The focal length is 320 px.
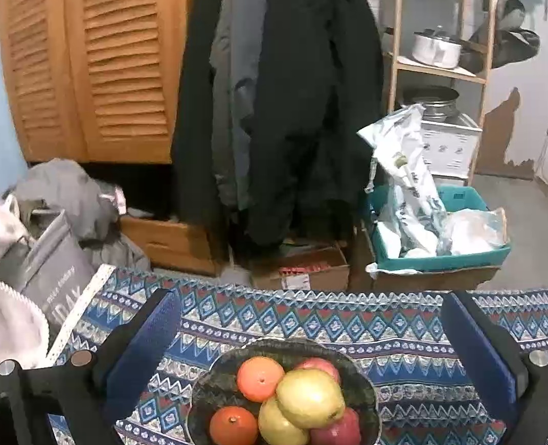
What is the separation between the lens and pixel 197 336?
0.49 meters

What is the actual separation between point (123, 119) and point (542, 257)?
170.3 centimetres

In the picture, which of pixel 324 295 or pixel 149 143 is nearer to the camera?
pixel 324 295

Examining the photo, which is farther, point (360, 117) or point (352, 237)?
point (352, 237)

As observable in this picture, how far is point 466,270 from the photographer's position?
64.4cm

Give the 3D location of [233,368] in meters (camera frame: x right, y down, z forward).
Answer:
(-0.065, 0.220, 0.436)

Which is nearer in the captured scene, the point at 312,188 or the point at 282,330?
the point at 282,330

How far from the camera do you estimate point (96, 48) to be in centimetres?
63.9

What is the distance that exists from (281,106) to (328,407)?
51.4 cm

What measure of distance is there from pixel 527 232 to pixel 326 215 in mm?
1171

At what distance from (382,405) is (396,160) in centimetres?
47.8

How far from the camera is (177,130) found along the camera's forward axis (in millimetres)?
686

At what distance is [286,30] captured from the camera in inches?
20.73

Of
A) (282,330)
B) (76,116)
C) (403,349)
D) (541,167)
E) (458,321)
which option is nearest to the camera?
(458,321)

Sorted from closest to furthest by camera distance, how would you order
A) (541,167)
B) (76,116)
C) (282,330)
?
(282,330)
(76,116)
(541,167)

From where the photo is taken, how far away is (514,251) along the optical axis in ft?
3.57

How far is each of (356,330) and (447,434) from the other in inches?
9.02

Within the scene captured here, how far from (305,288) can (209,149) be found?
1.504 feet

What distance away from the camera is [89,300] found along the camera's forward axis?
507 millimetres

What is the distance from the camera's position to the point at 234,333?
49.6 cm

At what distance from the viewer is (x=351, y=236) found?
0.89 metres

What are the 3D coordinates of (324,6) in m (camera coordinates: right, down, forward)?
(0.095, -0.448, 0.533)

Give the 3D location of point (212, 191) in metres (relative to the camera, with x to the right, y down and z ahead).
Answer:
(-0.147, -0.072, 0.742)
